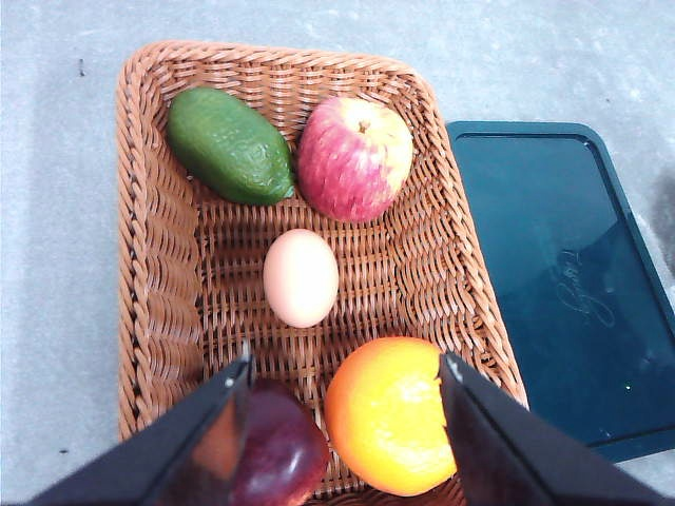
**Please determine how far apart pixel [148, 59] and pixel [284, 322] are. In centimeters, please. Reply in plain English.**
Around 17.0 cm, point to point.

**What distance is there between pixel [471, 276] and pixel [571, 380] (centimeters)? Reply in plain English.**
approx 12.7 cm

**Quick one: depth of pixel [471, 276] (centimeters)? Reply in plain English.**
Somewhere near 28.0 cm.

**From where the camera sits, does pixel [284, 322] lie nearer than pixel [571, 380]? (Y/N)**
Y

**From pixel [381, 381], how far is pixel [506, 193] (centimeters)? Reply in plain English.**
roughly 22.2 cm

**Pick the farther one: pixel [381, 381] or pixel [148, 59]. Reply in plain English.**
Probably pixel [148, 59].

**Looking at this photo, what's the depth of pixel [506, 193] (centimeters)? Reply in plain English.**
39.1 cm, roughly.

